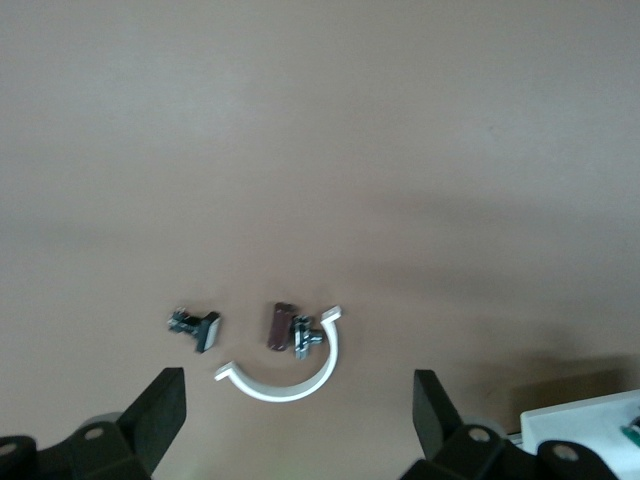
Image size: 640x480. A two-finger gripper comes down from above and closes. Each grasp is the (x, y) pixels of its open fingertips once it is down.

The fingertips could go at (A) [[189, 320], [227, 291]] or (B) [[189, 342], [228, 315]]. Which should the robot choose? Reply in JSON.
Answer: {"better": "B", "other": "finger_hits_object"}

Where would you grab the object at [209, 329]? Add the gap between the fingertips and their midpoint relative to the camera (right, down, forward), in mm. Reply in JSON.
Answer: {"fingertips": [[201, 357], [205, 299]], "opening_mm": 90, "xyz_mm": [-167, 119, 540]}

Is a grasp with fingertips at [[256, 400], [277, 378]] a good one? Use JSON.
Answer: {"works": true}

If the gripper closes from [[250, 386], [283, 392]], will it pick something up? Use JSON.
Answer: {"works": false, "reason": "too_narrow"}

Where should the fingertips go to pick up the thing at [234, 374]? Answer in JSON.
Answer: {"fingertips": [[302, 368], [316, 396]]}

